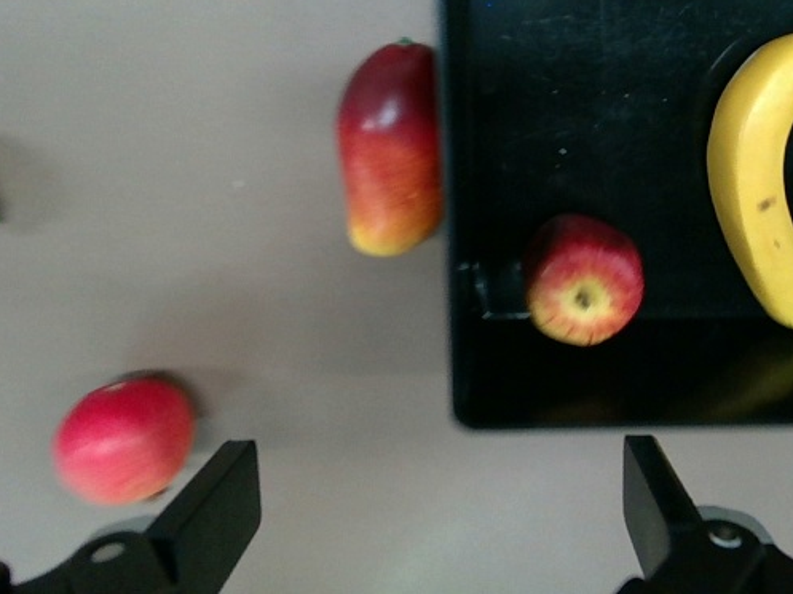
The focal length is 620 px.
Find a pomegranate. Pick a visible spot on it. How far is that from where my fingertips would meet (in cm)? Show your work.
Where the fingertips would meet: pixel (444, 451), depth: about 16.4 cm
Pomegranate: pixel (122, 436), depth: about 37.8 cm
Ahead = object depth - fingertip depth = 37.8 - 16.4 = 21.4 cm
Right of the fingertips: about -21.3 cm
Down from the fingertips: about 7.3 cm
Distance = sqrt(ahead^2 + right^2 + down^2) = sqrt(21.4^2 + (-21.3)^2 + 7.3^2) = 31.1 cm
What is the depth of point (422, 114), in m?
0.311
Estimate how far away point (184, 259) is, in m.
0.398
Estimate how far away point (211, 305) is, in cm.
41.0
